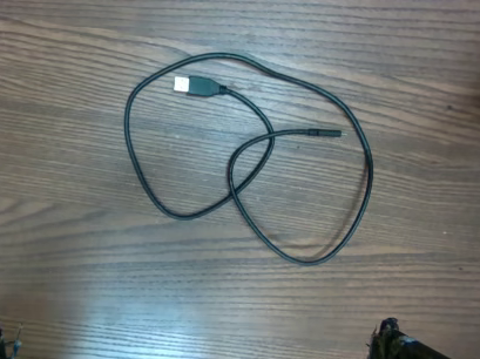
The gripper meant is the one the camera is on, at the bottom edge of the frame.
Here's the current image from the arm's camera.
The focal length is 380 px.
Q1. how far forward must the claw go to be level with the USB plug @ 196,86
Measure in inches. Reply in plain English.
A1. The fingertips would come level with the USB plug @ 196,86 after a forward move of 11.3 in.

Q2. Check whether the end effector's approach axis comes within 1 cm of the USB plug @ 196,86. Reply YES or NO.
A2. NO

